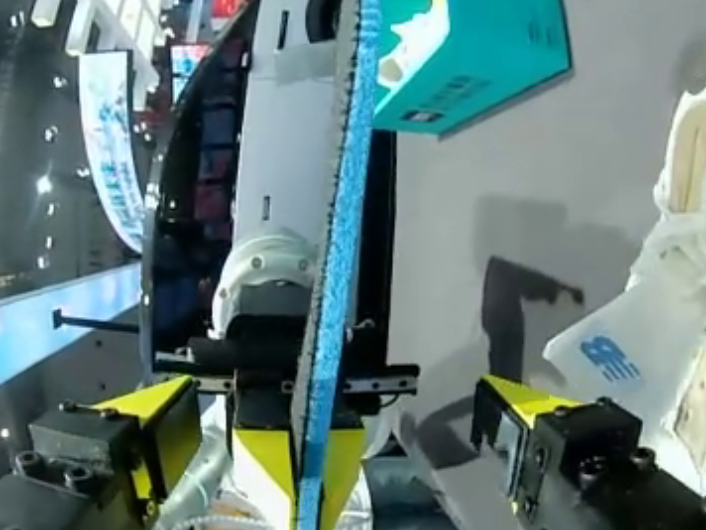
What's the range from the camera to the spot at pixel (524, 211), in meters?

It's about 0.450 m away.

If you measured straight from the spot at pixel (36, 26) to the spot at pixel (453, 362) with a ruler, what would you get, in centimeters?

The distance is about 729.1 cm.

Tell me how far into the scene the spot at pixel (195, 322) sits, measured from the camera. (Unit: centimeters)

Estimated at 262.2 cm.

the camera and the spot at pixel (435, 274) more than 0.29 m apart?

Yes.

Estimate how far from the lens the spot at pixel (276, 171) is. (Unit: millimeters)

2510 mm.

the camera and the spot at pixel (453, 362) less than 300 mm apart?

No.

